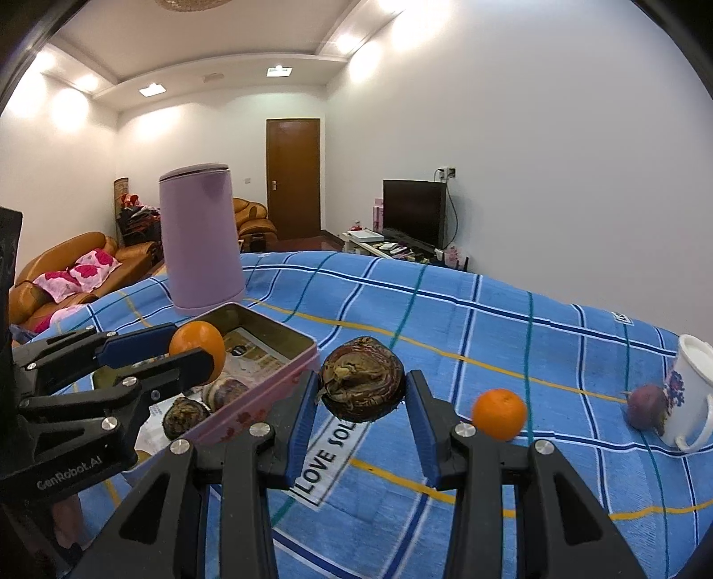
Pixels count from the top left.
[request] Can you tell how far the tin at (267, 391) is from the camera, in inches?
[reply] around 7.4 in
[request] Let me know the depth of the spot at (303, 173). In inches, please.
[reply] around 156.5 in
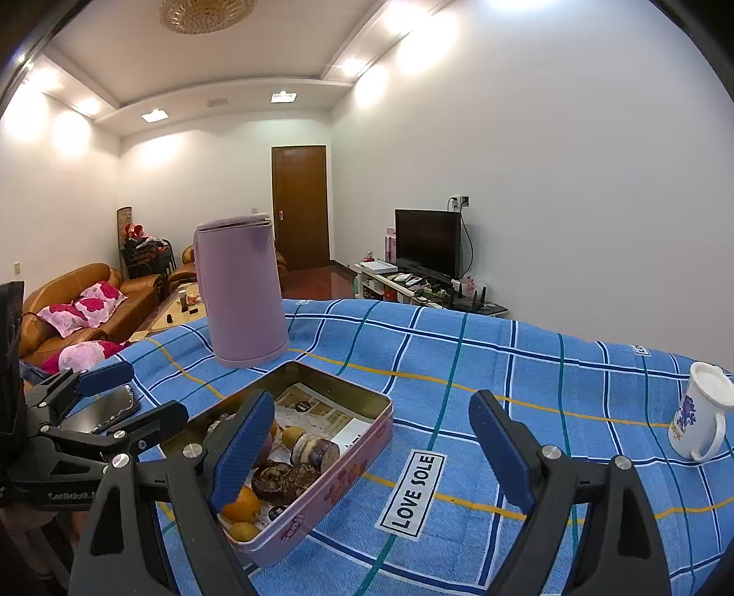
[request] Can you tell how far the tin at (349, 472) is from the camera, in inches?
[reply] around 8.2 in
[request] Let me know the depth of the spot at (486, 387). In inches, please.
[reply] around 13.0 in
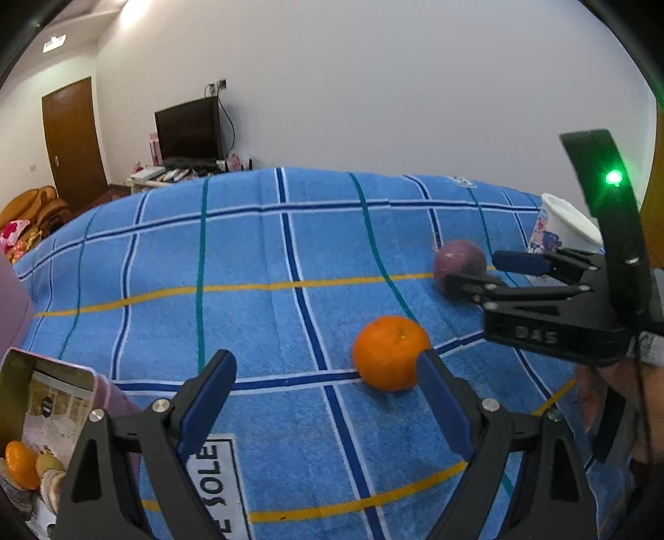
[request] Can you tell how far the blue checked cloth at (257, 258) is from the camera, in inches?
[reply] around 8.1 in
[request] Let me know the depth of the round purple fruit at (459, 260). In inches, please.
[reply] around 7.2 in
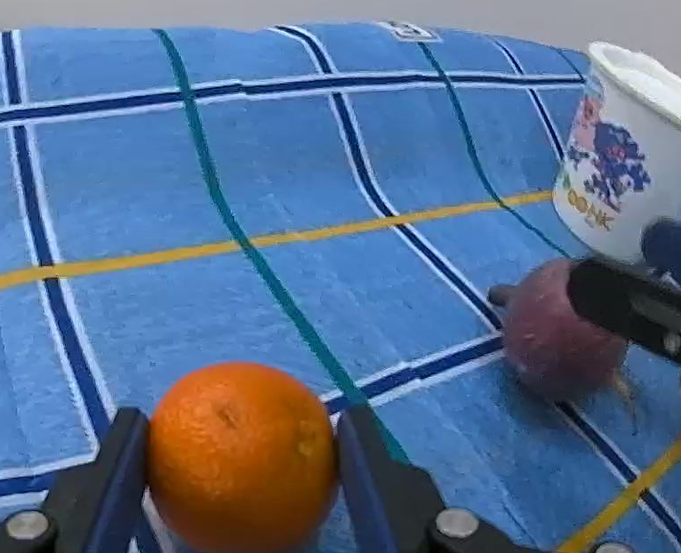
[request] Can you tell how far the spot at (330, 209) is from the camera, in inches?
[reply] around 9.5 in
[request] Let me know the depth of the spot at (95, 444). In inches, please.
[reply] around 5.3 in
